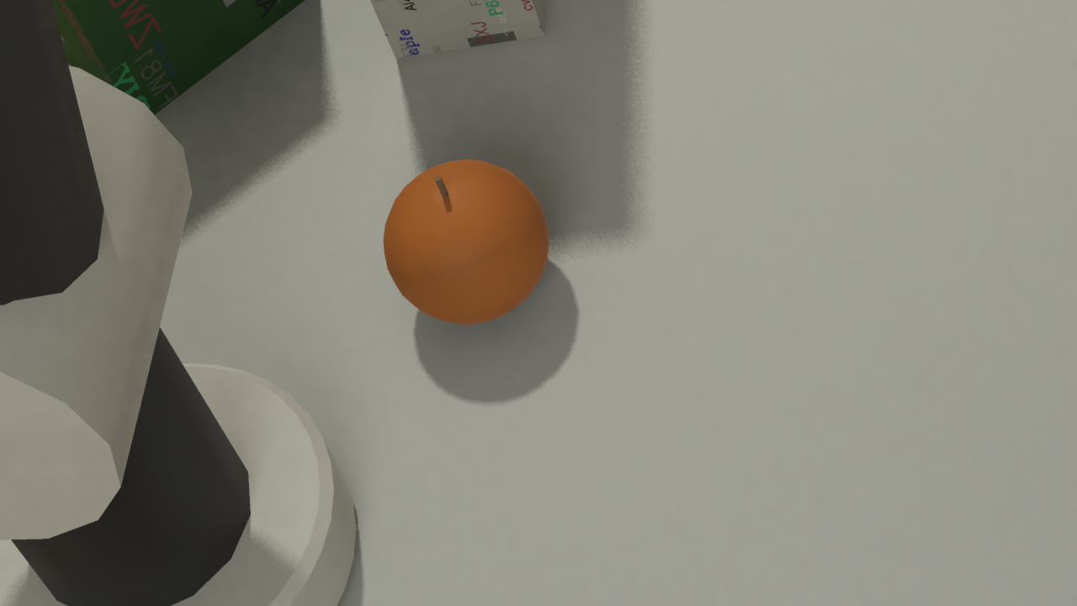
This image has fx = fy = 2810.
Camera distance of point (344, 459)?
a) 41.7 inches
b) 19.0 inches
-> a
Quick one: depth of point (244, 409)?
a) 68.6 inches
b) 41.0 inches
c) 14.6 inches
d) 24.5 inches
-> b
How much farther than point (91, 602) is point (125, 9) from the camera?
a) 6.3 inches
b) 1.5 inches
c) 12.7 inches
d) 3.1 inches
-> a
